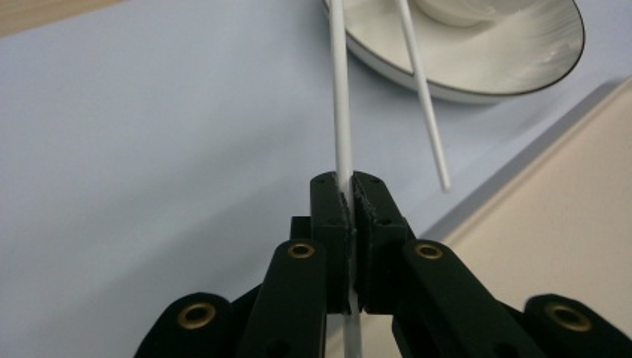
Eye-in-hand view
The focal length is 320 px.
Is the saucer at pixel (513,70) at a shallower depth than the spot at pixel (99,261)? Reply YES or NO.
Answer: NO
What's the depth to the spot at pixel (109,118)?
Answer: 184mm
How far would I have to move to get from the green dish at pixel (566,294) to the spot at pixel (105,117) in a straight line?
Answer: not visible
